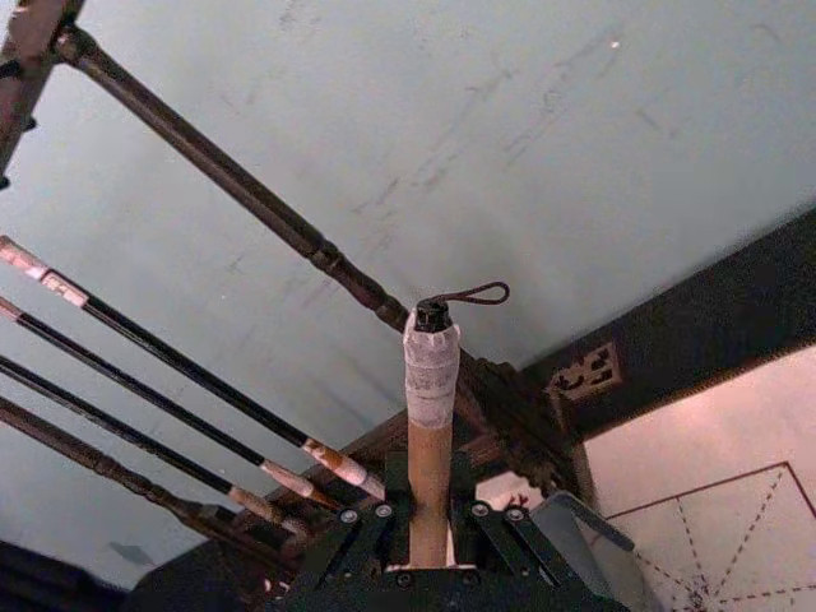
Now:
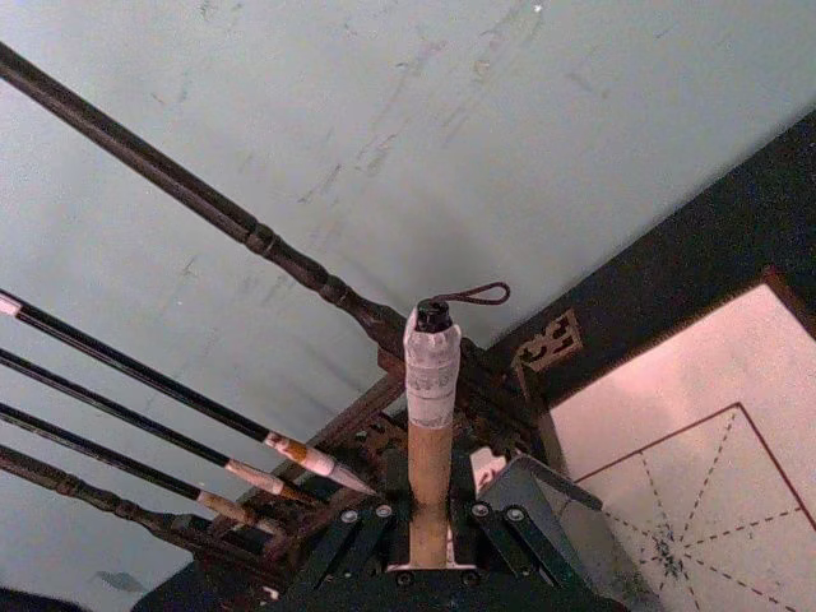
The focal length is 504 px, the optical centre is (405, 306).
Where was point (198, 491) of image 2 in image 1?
[229, 486]
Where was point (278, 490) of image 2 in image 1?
[308, 493]
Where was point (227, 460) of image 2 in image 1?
[262, 460]
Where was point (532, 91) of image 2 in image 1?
[599, 125]
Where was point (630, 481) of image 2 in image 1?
[665, 526]
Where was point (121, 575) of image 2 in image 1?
[133, 548]
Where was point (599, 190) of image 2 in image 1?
[654, 227]
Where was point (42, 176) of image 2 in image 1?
[106, 165]
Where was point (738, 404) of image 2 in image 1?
[786, 464]
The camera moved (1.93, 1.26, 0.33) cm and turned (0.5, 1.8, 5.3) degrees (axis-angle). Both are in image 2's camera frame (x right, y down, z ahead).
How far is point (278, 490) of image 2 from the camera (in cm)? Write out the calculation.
In image 1: (308, 493)
Lens distortion: small
Corrected for the turn = (308, 493) rotated by (-0.5, -1.8, -5.3) degrees = (309, 508)
Parallax in x = 309 - 278 = 31 px
Pixels from centre = 309 - 405 = -96 px
Depth = (focal length × move right - pixels from centre × move ahead) / parallax = (504 × 1.93 - (-96) × 0.33) / 31 = (972.72 - (-31.68)) / 31 = 1004.4 / 31 = 32.4 cm
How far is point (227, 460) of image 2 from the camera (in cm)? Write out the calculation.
In image 1: (262, 460)
Lens distortion: small
Corrected for the turn = (262, 460) rotated by (-0.5, -1.8, -5.3) degrees = (260, 480)
Parallax in x = 260 - 227 = 33 px
Pixels from centre = 260 - 405 = -145 px
Depth = (focal length × move right - pixels from centre × move ahead) / parallax = (504 × 1.93 - (-145) × 0.33) / 33 = (972.72 - (-47.85)) / 33 = 1020.57 / 33 = 30.9 cm
